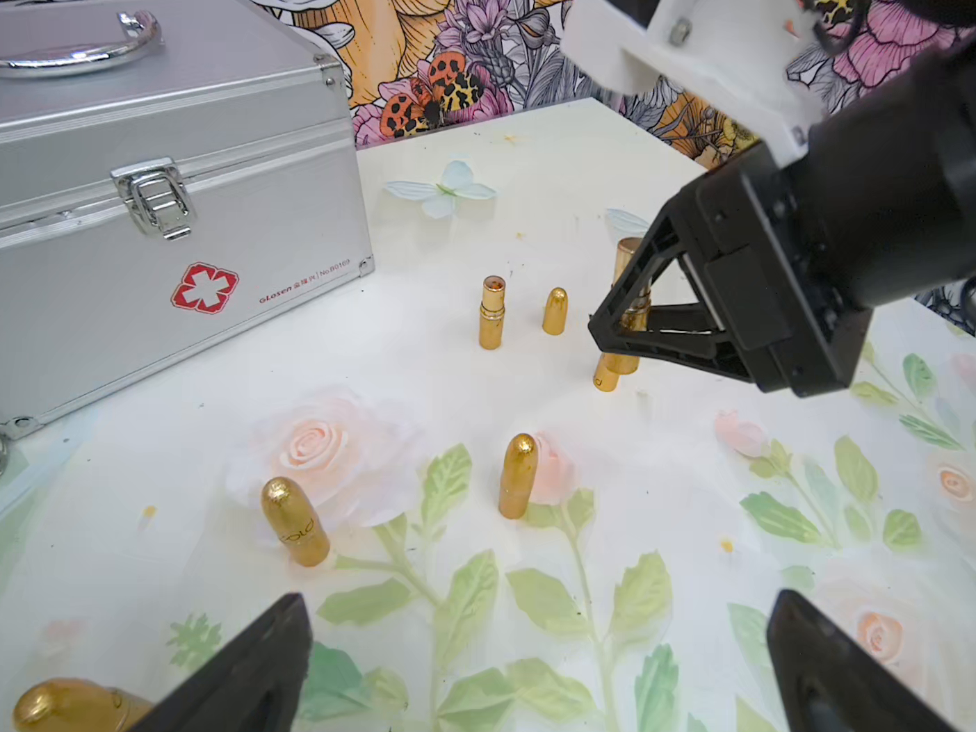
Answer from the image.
Would the gripper have to move left or right to meet the glittery gold cylindrical lipstick tube at (70, 712)?
[A] left
[B] right
[A]
From the tips of the fingers, how far forward along the approach axis is the glittery gold cylindrical lipstick tube at (70, 712)?
1.3 inches
How big a vertical shift, in the gripper's frame, aims the gripper at the glittery gold cylindrical lipstick tube at (70, 712)?
[A] down: 3.7 inches
[B] up: 3.7 inches
[A]
